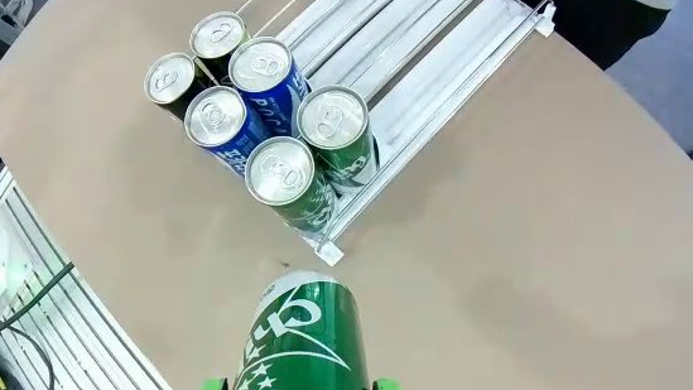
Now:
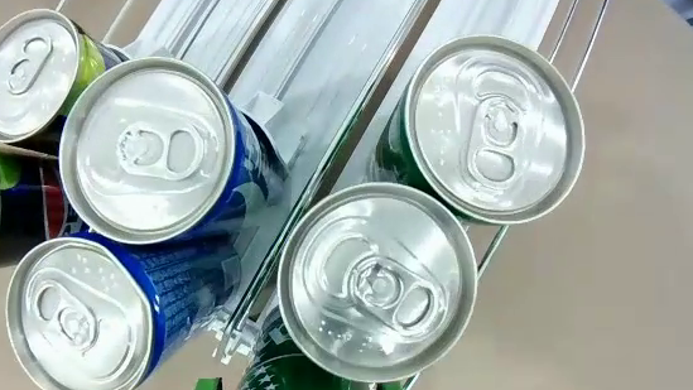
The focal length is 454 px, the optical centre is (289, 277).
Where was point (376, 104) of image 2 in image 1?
[378, 102]
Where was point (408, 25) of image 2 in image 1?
[406, 65]
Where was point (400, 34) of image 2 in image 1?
[400, 69]
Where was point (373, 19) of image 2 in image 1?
[387, 60]
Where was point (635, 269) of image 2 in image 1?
[532, 226]
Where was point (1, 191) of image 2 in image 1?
[195, 75]
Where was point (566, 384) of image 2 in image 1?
[470, 289]
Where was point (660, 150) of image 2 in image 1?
[565, 157]
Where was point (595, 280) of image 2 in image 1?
[498, 225]
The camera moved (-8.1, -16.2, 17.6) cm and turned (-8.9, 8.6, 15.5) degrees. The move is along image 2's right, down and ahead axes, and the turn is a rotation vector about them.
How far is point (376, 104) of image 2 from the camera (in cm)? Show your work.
Same point in image 1: (378, 102)
Lens distortion: too large to triangulate
Estimated depth ≈ 23.7 cm
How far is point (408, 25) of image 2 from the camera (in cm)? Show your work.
Same point in image 1: (406, 65)
Lens distortion: too large to triangulate
Estimated depth ≈ 22.8 cm
